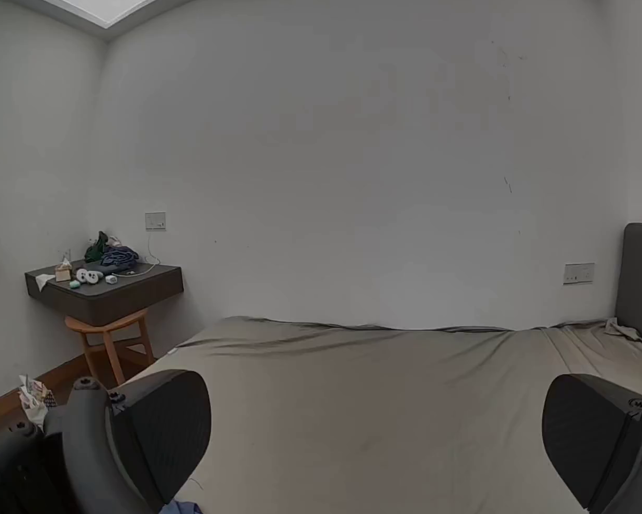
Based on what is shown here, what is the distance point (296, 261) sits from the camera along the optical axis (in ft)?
4.46

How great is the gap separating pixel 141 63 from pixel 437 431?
238.5 centimetres

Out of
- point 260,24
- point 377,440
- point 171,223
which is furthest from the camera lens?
point 171,223

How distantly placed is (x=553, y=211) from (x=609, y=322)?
0.64 m

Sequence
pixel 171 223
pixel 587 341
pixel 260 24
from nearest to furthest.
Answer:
pixel 587 341
pixel 260 24
pixel 171 223

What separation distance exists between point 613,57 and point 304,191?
5.675 feet

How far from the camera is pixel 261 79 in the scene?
4.151 ft

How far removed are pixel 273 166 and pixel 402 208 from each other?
61.2cm

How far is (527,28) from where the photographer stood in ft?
2.80

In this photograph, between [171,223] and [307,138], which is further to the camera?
[171,223]

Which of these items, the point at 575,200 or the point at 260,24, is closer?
the point at 575,200

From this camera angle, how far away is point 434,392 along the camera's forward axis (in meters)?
0.81

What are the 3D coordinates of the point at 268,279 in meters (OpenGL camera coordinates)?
(-0.251, -0.109, -1.416)

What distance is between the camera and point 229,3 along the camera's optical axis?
124.7 cm

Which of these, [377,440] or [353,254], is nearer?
[377,440]

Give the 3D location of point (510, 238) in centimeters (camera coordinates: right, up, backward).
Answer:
(79.4, 6.9, -107.8)

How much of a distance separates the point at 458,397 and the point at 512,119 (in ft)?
3.65

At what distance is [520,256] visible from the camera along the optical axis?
107.8 cm

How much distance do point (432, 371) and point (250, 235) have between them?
3.232 feet

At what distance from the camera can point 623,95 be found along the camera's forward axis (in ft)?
2.42

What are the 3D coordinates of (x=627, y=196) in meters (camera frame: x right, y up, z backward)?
(1.417, 0.258, -0.851)

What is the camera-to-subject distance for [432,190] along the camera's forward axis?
1.14 m

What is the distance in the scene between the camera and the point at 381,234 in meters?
1.23
